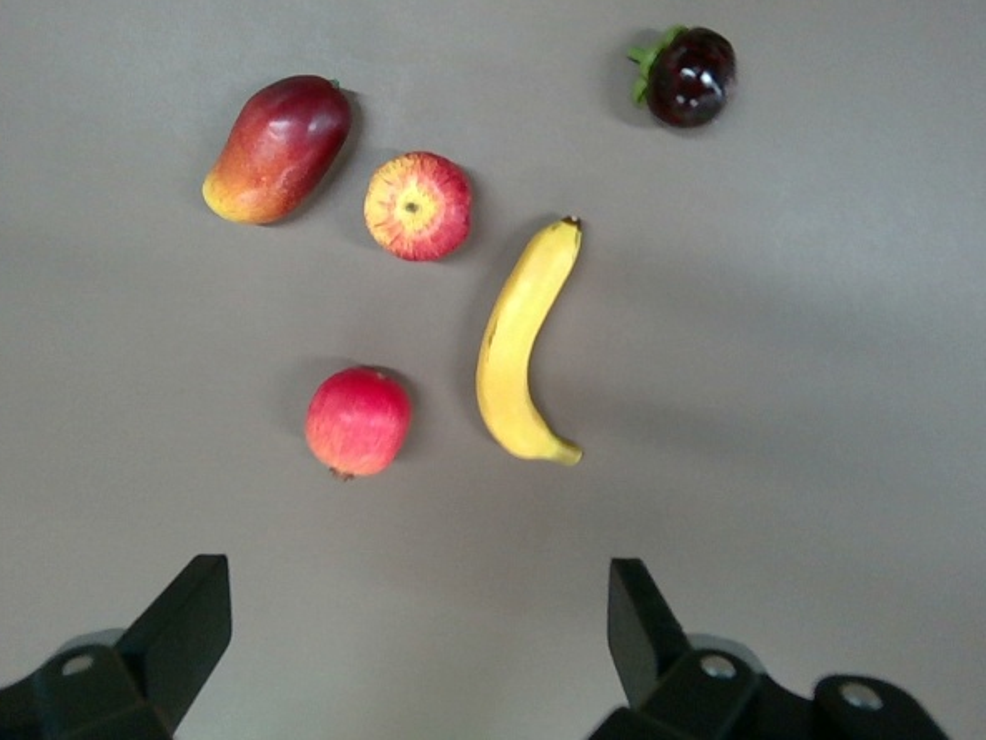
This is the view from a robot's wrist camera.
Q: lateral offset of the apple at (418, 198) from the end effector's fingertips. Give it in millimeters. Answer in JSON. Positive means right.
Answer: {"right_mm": -17}
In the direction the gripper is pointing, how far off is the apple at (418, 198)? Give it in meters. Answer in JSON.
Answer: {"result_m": 0.267}
